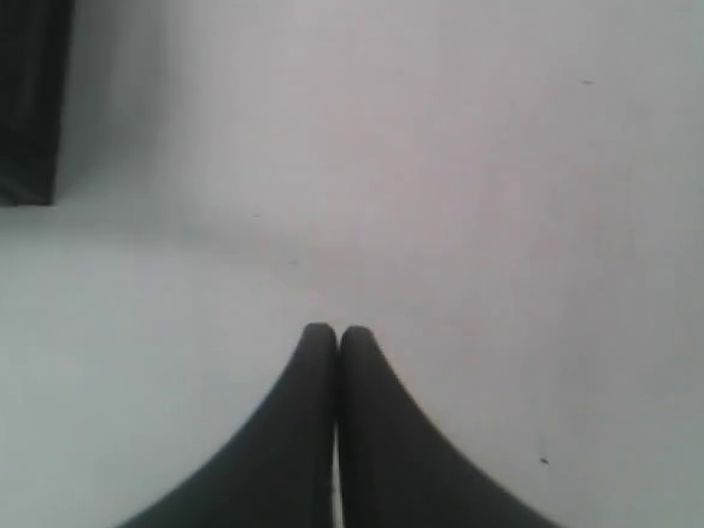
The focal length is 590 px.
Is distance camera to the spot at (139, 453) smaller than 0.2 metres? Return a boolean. False
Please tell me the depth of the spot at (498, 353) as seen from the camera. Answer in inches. About 11.3 inches from the camera.
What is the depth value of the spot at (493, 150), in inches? About 12.3 inches.
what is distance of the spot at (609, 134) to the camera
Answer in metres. It's about 0.316 metres away.
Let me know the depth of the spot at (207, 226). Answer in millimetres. 296 millimetres.
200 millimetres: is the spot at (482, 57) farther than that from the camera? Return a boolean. True
